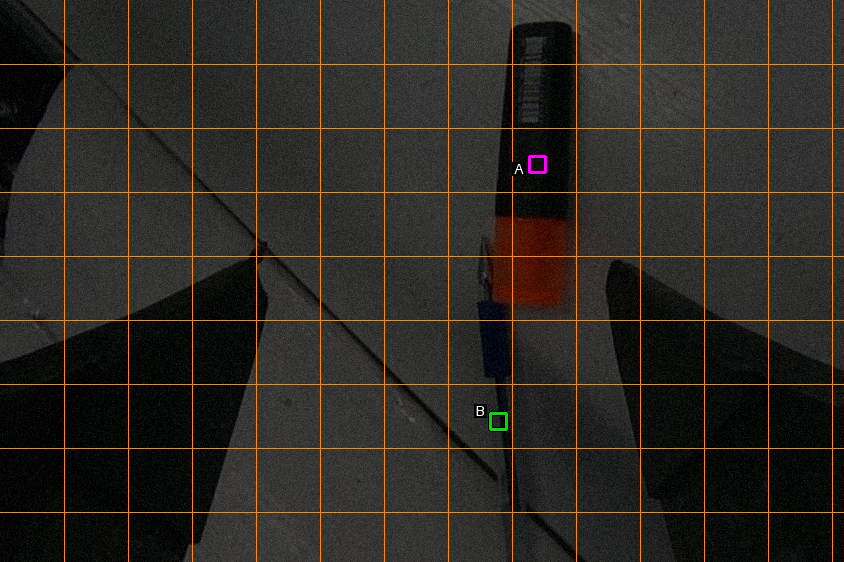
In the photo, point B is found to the right of the gripper.
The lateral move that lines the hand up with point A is 0.034 meters to the right.
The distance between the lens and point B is 0.234 meters.
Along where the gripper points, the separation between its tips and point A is 0.070 meters.
